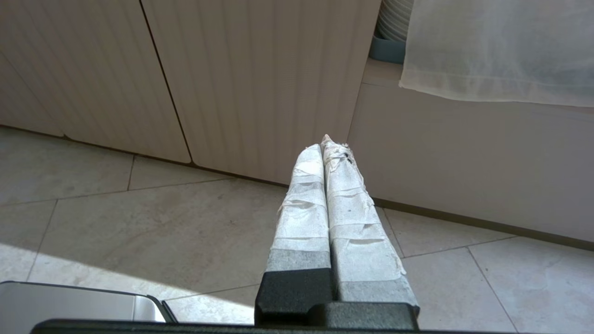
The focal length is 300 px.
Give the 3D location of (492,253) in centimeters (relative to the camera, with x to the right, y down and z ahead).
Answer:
(53.2, 23.0, 80.7)

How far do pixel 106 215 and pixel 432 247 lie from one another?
2.976ft

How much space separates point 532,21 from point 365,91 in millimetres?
288

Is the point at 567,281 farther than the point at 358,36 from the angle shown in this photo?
Yes

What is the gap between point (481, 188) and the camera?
2.377ft

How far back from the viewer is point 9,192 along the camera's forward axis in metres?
0.845

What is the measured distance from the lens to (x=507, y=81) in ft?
1.739

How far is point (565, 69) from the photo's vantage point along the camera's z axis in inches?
20.40

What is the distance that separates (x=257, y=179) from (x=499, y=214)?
684 mm

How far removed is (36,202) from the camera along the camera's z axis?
834 millimetres

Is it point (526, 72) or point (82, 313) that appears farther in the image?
point (526, 72)

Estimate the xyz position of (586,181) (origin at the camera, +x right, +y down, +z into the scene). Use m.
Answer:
(0.629, 0.026, 0.638)

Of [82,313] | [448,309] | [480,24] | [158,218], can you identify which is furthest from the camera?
[158,218]

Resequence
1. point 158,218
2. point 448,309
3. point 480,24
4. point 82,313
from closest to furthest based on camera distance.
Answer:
point 82,313 < point 480,24 < point 448,309 < point 158,218

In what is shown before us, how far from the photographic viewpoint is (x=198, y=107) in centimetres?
70.6

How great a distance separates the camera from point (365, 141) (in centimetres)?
69.0

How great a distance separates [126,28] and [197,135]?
0.942 feet

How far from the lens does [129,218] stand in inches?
32.19

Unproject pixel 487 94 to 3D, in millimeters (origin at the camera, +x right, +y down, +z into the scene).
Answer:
(345, -137, 535)

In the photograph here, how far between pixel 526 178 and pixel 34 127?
1394mm

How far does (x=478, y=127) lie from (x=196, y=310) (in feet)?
2.385

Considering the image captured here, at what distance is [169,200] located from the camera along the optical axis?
86.5 centimetres
